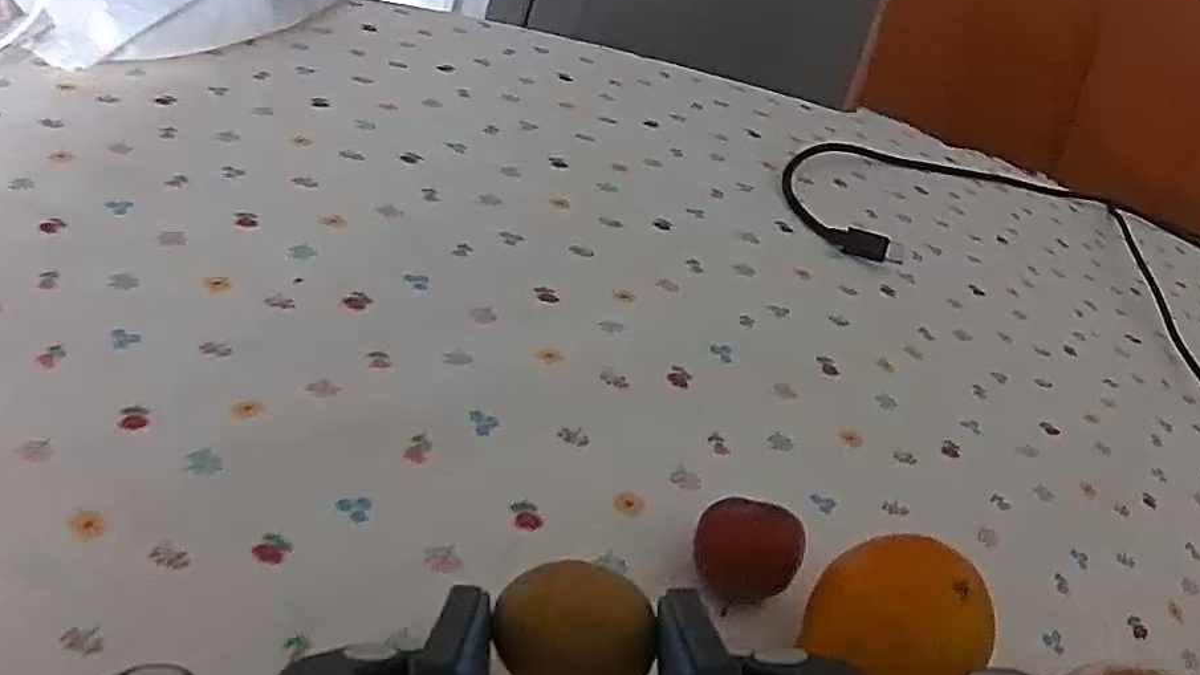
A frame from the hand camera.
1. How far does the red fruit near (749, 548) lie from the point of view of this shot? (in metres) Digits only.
0.206
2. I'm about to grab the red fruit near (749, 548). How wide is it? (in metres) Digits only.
0.025
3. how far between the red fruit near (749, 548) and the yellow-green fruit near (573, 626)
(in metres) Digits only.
0.079
